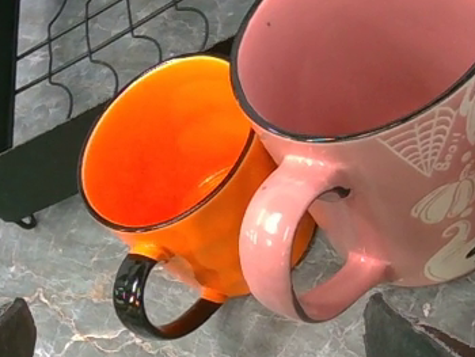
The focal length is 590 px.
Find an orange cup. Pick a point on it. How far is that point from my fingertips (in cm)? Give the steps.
Where the fingertips would meet: at (197, 312), depth ≈ 15.0 cm
Orange cup: at (175, 166), depth ≈ 29.7 cm
Forward = object depth - fingertip depth = 29.7 - 15.0 = 14.7 cm
Right of the fingertips ≈ -1.2 cm
Down from the fingertips ≈ -5.7 cm
Straight-line distance = √(forward² + right² + down²) = √(14.7² + (-1.2)² + (-5.7)²) = 15.8 cm
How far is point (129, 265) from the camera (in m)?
0.235
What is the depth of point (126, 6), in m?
0.455
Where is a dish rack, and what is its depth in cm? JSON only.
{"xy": [84, 23], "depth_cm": 47.7}
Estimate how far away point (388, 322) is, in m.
0.130
